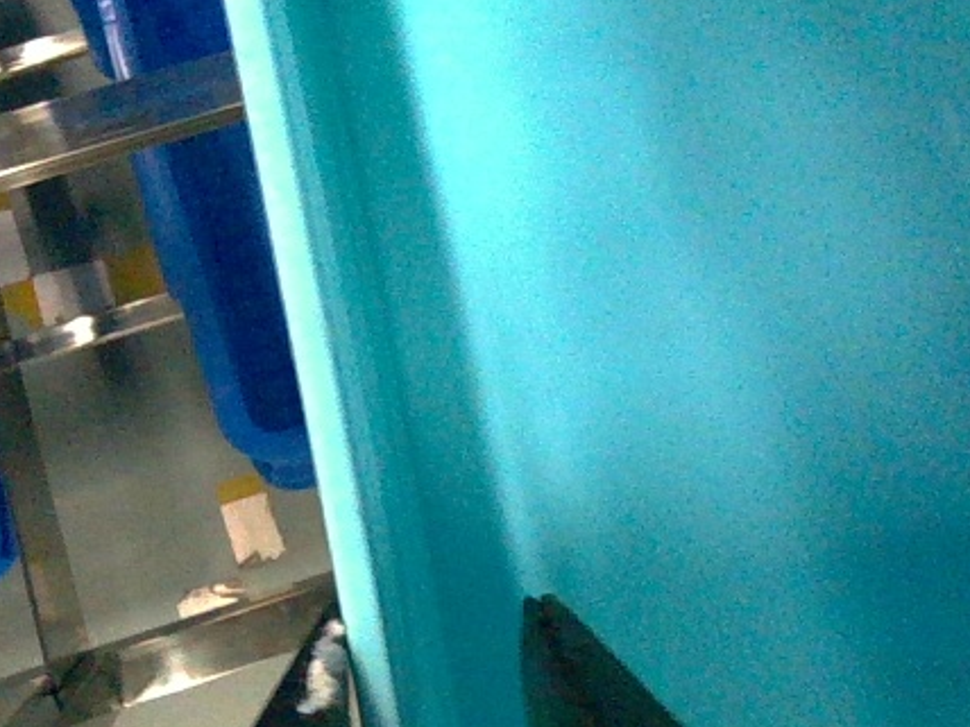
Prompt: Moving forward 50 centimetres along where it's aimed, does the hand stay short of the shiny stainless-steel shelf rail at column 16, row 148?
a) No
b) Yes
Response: a

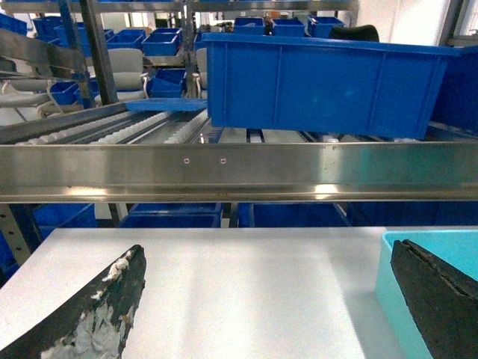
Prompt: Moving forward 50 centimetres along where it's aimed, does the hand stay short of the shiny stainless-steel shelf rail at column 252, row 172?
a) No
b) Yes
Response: a

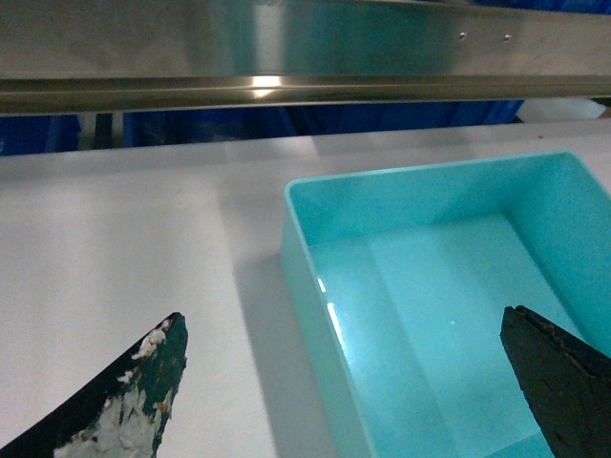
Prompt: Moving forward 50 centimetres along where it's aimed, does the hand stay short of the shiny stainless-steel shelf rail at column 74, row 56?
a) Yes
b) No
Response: b

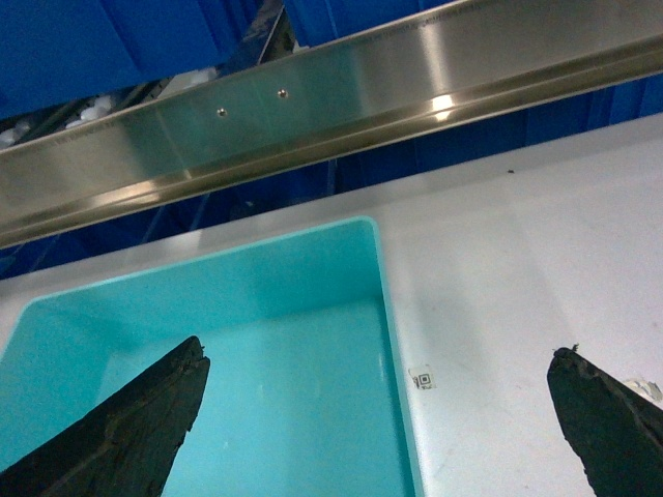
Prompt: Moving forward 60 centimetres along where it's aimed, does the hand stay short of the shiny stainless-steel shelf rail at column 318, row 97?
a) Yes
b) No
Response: b

